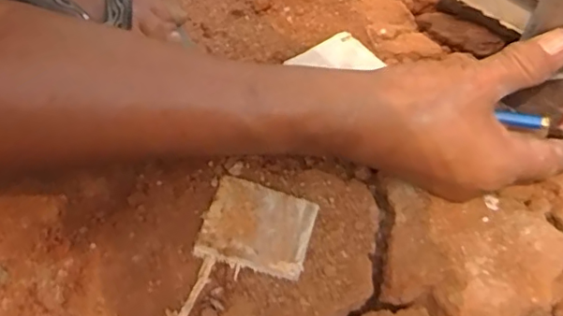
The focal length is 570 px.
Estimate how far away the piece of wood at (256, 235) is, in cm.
31.6
